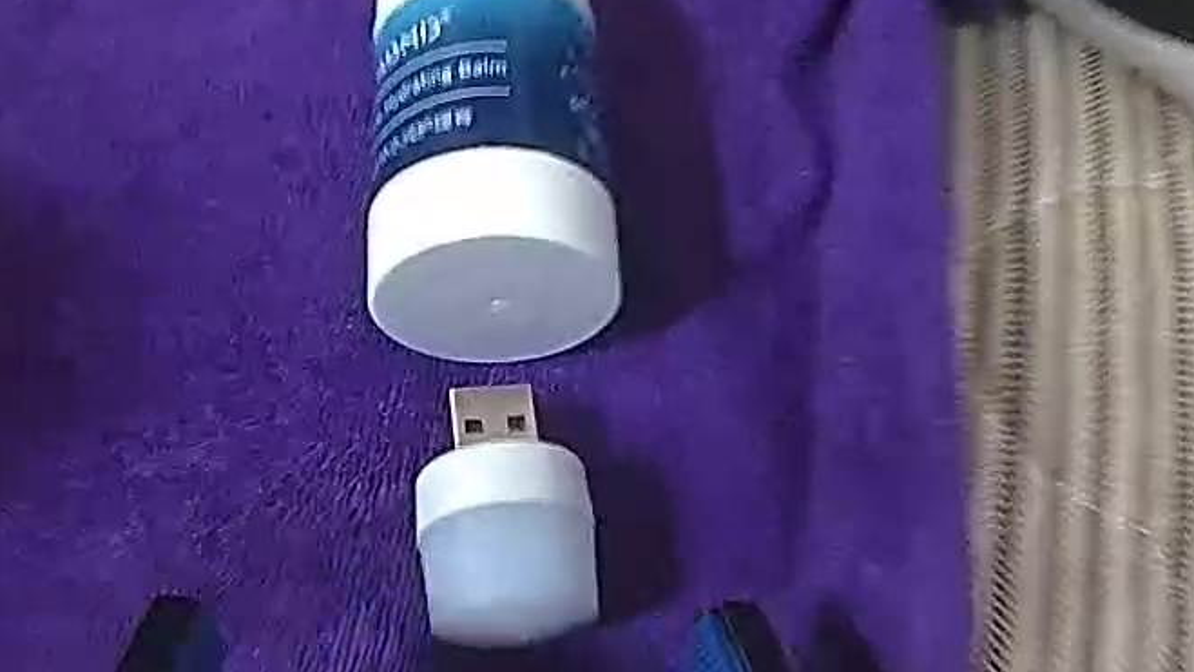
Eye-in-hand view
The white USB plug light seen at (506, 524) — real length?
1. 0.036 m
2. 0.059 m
1.
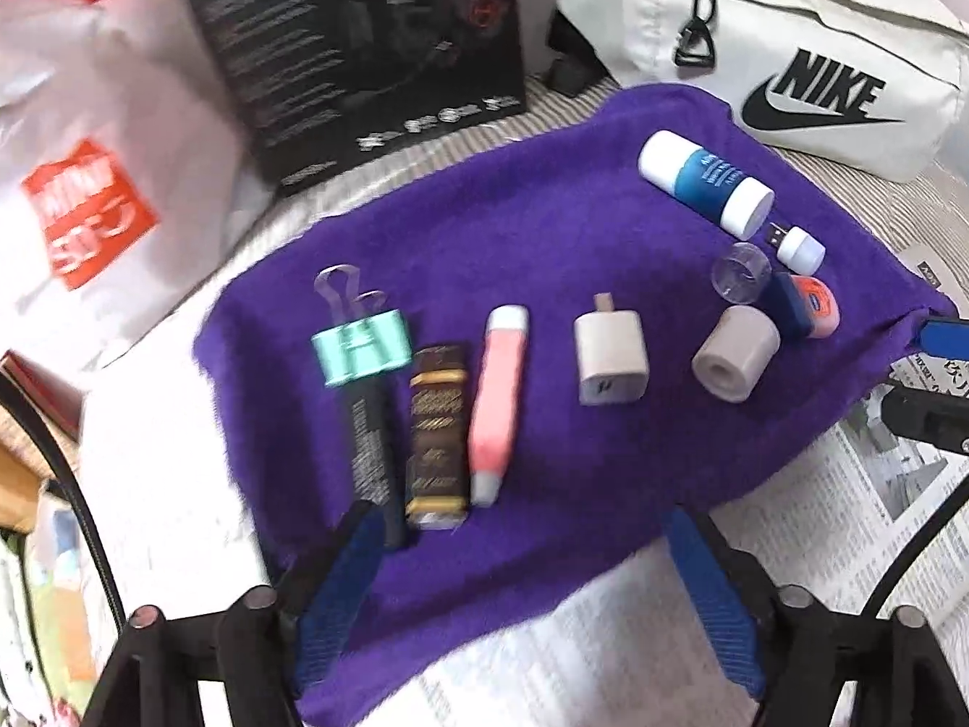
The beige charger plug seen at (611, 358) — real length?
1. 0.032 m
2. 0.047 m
2.
